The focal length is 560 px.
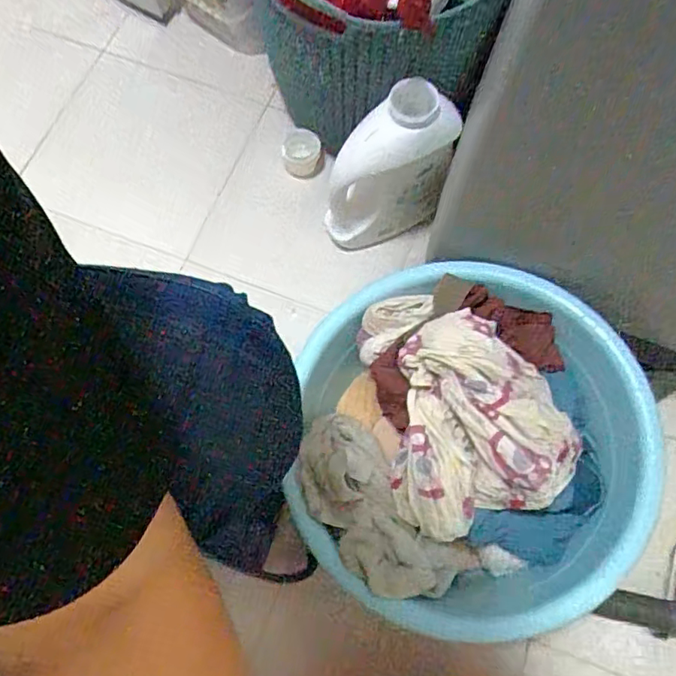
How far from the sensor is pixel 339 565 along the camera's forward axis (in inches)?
21.23

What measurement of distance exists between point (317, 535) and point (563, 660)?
1.183 ft

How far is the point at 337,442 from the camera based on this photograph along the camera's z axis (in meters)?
0.581

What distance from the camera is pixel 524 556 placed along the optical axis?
1.921 feet

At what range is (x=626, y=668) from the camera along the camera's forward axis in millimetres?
658

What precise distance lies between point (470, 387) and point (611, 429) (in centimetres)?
18.4

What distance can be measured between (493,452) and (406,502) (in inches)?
4.37

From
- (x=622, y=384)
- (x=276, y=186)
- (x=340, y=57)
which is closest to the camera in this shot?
(x=622, y=384)

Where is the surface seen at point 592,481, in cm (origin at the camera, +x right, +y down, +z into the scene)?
(26.8, 15.2, 58.9)

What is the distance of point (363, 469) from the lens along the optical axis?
1.871 ft

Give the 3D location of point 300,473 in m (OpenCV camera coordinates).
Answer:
(-0.038, 0.135, 0.554)

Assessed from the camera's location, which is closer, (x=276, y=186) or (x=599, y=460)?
(x=599, y=460)

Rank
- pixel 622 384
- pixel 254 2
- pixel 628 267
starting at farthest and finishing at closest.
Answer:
pixel 254 2
pixel 628 267
pixel 622 384

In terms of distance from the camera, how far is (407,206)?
0.765 metres

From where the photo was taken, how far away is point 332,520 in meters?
0.551

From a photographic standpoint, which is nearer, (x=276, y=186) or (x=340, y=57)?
(x=340, y=57)

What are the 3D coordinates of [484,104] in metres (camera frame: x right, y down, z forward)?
(0.166, -0.264, 0.630)

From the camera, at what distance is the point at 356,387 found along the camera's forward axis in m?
0.717

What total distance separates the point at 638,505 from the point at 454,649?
0.301 metres

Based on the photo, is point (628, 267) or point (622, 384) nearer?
point (622, 384)

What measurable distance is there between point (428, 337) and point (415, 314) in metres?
0.070

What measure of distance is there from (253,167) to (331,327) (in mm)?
404

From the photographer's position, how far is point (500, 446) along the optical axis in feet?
1.667
